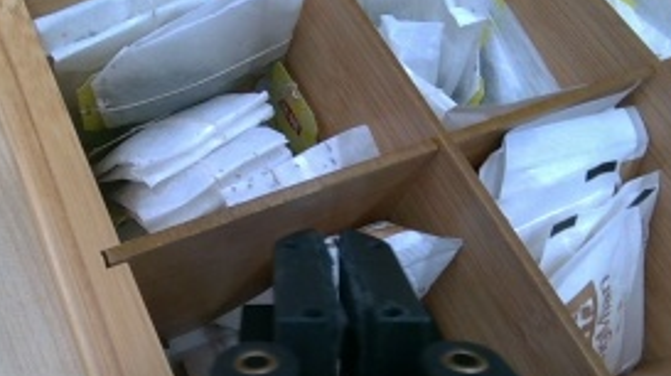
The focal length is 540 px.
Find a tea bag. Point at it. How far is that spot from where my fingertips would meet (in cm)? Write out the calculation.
Where the fingertips would meet: at (326, 267), depth ≈ 11.2 cm
Tea bag: at (185, 62), depth ≈ 12.9 cm
Forward = object depth - fingertip depth = 12.9 - 11.2 = 1.7 cm
Right of the fingertips ≈ -3.3 cm
Down from the fingertips ≈ -4.8 cm
Straight-line distance = sqrt(forward^2 + right^2 + down^2) = sqrt(1.7^2 + (-3.3)^2 + (-4.8)^2) = 6.1 cm
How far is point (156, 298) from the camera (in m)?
0.113
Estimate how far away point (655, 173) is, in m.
0.140
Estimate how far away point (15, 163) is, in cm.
9.8
